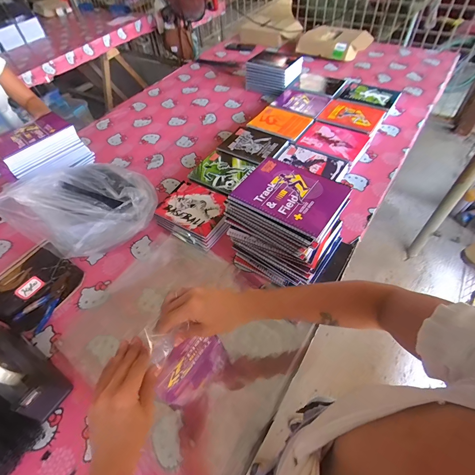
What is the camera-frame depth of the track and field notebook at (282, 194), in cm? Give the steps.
Opposite edges: (248, 174), (335, 219)
Physical span across the view: about 19.3 cm
Span in pixels = sqrt((335 - 248)^2 + (219 - 174)^2) = 98 px
Focal length: about 270 px
Distance from the camera = focal length * physical span / span in pixels = 270 * 19.3 / 98 = 53.2 cm
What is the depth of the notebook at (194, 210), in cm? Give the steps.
Opposite edges: (156, 208), (220, 234)
Physical span across the view: about 19.9 cm
Span in pixels = sqrt((220 - 156)^2 + (234 - 208)^2) = 69 px
Distance from the camera = focal length * physical span / span in pixels = 270 * 19.9 / 69 = 77.9 cm
